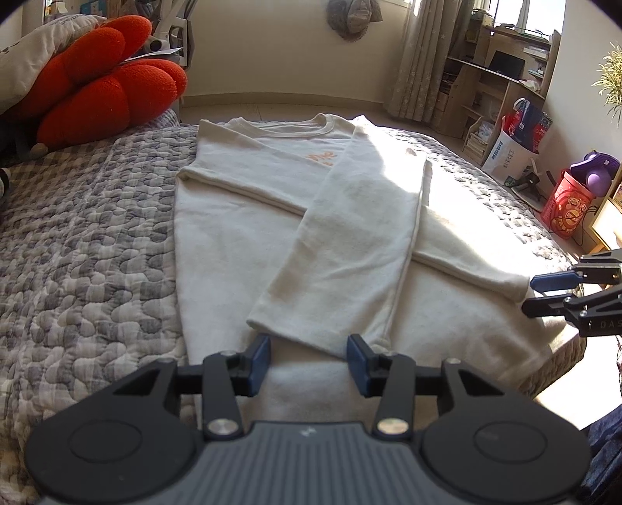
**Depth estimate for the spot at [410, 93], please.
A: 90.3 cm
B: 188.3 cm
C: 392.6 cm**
B: 188.3 cm

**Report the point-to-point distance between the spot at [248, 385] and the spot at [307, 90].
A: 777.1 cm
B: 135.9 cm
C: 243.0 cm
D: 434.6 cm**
C: 243.0 cm

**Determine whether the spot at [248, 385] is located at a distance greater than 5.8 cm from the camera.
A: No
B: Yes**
B: Yes

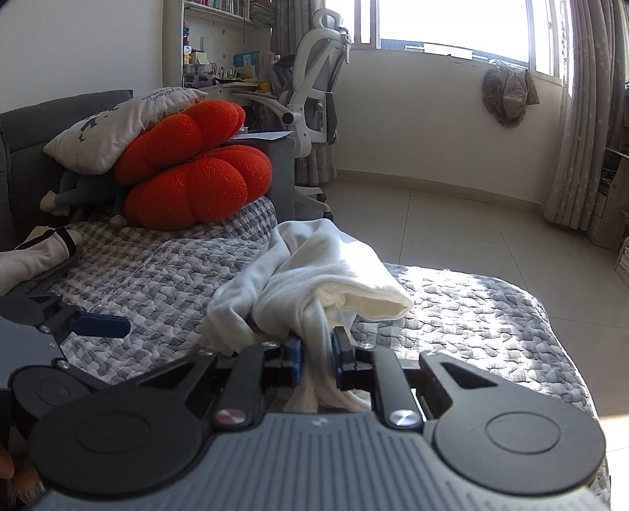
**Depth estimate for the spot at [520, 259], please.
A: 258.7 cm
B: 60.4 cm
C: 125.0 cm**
C: 125.0 cm

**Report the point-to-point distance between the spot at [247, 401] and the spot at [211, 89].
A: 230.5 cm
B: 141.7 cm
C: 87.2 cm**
B: 141.7 cm

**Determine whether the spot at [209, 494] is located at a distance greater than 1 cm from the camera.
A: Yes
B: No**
A: Yes

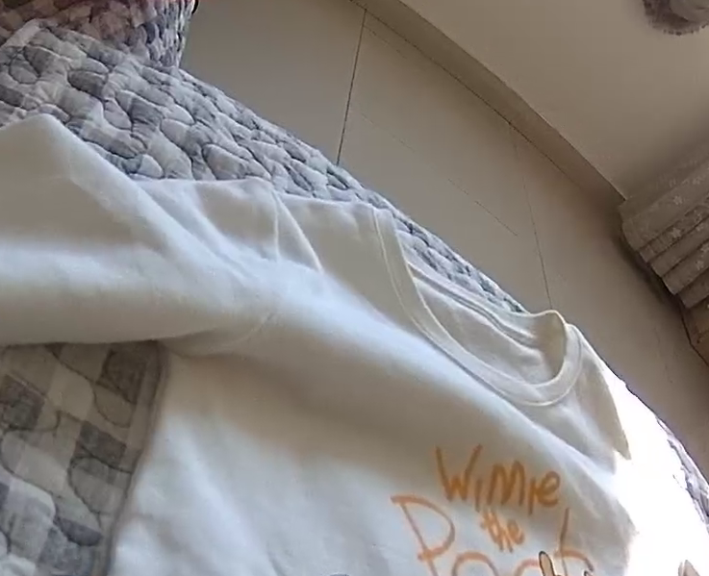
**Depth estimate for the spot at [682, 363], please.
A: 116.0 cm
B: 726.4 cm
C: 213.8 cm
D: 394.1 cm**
C: 213.8 cm

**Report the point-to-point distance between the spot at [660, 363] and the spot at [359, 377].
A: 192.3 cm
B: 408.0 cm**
A: 192.3 cm

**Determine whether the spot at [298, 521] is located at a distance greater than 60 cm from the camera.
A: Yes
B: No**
B: No

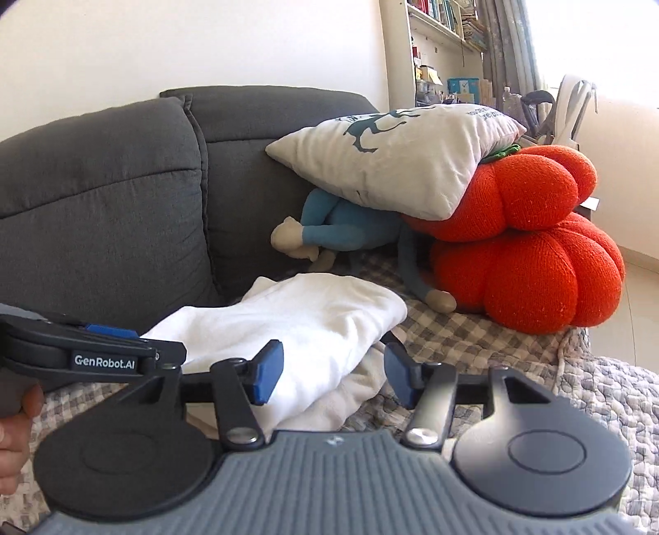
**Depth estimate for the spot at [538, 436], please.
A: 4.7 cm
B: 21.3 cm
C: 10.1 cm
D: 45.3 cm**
A: 4.7 cm

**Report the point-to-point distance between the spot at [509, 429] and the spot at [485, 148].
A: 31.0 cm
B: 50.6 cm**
B: 50.6 cm

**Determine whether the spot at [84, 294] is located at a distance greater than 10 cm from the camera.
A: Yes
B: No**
A: Yes

